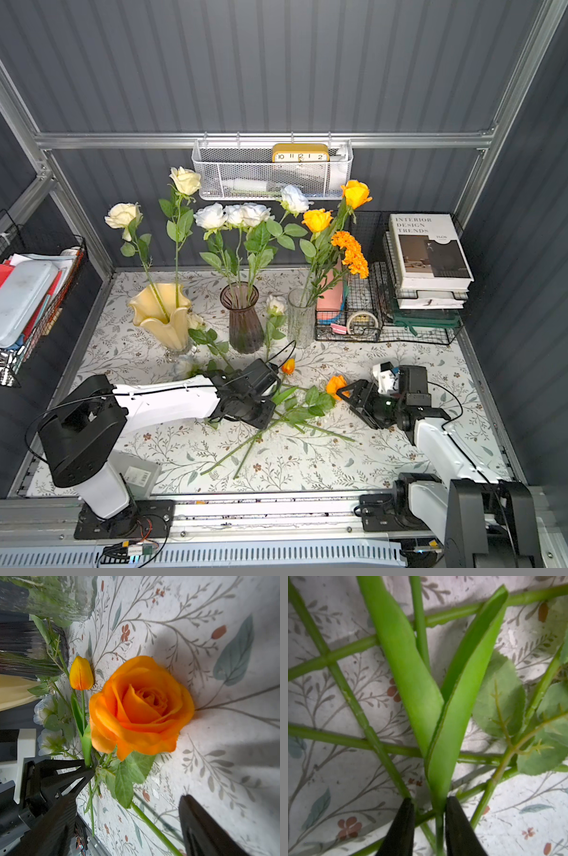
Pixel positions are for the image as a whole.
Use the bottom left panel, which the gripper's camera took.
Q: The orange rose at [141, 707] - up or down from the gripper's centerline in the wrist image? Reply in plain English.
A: It has to go up to point at the orange rose at [141, 707].
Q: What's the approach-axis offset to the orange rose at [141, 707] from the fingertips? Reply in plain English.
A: Estimated 0.026 m.
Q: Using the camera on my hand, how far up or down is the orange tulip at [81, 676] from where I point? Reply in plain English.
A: Offset is 0.031 m up.
